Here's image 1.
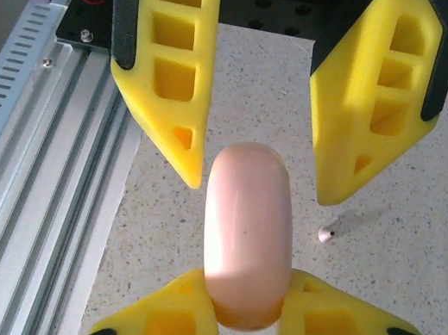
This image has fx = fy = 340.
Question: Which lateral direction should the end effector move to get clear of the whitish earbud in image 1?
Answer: left

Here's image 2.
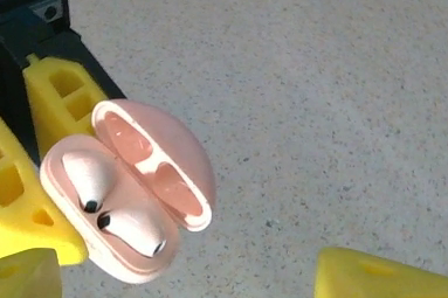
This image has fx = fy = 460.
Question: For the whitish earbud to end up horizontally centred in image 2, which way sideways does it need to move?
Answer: right

